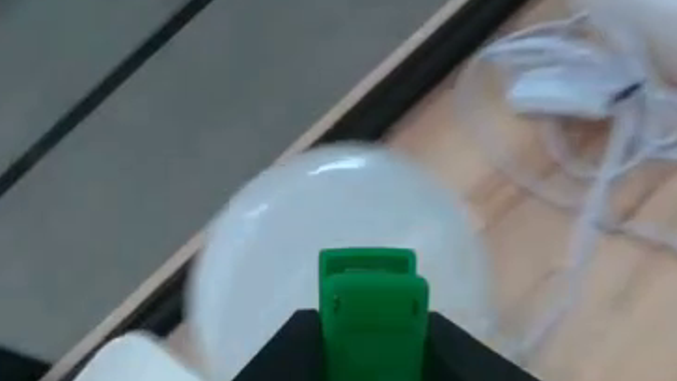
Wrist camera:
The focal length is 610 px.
If the picture were mirrored horizontally, on which side of the small green clip at (x=372, y=355) would the white lamp at (x=263, y=254) show up, left or right? -> right
If every pixel's y is replaced by the image height minus y, which side of the white lamp at (x=263, y=254) does the small green clip at (x=372, y=355) land on, left or right? -> right
If each object's y is its pixel distance from the top edge of the image, which is farther from zero, the white lamp at (x=263, y=254) or the small green clip at (x=372, y=355)? -> the small green clip
